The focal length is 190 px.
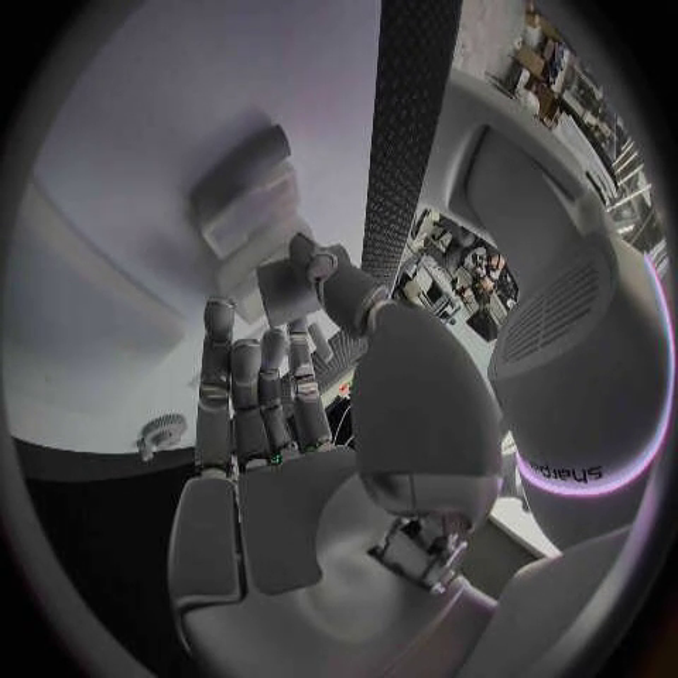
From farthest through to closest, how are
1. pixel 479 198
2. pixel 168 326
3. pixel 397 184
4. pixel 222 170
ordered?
1. pixel 479 198
2. pixel 397 184
3. pixel 168 326
4. pixel 222 170

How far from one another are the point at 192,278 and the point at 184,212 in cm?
3.9

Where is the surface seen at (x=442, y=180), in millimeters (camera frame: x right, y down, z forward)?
(173, -201, 231)

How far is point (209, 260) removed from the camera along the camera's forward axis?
10.2 cm

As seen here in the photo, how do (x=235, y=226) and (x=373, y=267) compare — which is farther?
(x=373, y=267)

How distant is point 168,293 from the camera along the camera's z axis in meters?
0.09

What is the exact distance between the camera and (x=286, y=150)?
0.07 metres

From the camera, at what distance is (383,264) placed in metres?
0.28

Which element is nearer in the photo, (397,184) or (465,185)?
(397,184)

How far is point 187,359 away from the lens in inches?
5.59

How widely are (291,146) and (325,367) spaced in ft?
1.39

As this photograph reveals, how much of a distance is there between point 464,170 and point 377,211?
22.4cm

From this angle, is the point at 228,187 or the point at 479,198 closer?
the point at 228,187

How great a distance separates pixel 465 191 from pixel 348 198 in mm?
281

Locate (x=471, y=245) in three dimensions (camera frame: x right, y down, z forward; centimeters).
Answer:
(155.0, -84.0, 170.9)

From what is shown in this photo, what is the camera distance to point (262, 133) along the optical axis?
7.0 cm

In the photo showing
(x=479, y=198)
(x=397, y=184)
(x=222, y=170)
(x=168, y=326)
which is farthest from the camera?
(x=479, y=198)

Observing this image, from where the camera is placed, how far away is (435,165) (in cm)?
22.4

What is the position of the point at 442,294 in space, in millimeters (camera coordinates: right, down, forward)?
(762, -242, 1183)

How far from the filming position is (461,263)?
6.108 feet

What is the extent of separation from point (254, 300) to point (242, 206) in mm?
52

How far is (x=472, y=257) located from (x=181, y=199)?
249.1cm

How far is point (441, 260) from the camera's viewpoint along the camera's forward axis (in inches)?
74.89
